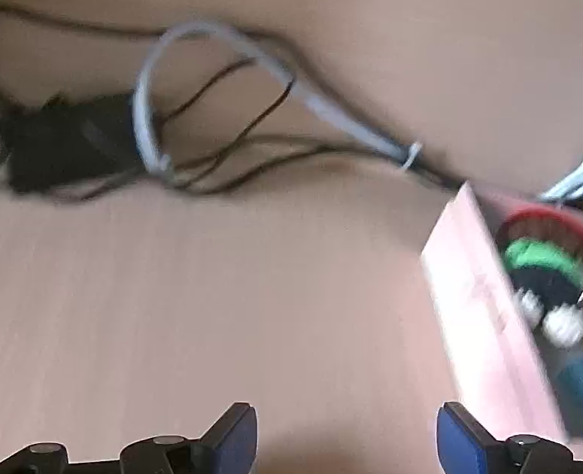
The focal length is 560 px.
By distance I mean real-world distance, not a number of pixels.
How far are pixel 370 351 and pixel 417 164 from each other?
0.18 m

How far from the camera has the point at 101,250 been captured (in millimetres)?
320

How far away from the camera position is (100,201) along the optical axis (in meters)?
0.35

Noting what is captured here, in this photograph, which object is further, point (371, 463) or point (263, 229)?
point (263, 229)

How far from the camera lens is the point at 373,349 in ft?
1.02

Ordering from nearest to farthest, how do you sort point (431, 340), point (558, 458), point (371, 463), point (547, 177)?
point (558, 458), point (371, 463), point (431, 340), point (547, 177)

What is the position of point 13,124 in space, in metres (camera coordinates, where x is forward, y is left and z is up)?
(0.337, 0.184, 0.076)

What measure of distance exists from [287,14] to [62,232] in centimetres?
20.6

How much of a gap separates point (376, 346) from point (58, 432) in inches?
7.08

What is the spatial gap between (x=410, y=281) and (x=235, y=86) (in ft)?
0.61

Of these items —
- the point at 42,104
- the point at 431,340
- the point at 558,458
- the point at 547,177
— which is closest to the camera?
the point at 558,458

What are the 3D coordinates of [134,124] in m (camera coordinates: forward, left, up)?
(0.355, 0.103, 0.074)

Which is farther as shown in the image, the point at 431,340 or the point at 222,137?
the point at 222,137

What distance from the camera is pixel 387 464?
25.5cm

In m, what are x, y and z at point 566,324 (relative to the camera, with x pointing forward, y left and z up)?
(0.263, -0.141, -0.044)

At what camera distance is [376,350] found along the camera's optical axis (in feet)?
1.02

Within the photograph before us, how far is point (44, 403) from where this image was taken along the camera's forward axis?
0.772 feet

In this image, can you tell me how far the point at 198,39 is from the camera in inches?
14.80

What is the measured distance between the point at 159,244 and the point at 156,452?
25.3cm

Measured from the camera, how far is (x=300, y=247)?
367mm

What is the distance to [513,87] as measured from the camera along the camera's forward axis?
409 mm

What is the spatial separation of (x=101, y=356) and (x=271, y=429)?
9.1 centimetres

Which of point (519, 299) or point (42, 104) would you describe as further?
point (42, 104)
